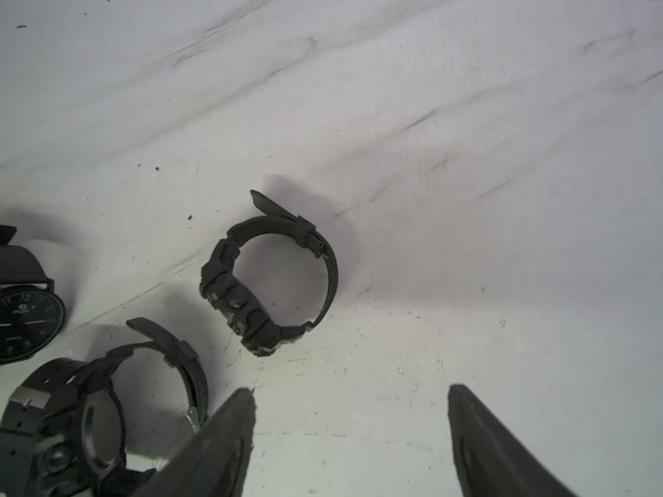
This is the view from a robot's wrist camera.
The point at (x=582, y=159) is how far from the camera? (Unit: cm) 19.6 centimetres
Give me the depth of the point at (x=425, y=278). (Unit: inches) 7.3 inches
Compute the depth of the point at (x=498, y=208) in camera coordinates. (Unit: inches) 7.6 inches
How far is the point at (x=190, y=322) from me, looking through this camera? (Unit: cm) 18.8 centimetres
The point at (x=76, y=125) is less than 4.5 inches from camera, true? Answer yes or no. no
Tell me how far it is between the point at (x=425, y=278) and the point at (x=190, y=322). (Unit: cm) 15.7 centimetres
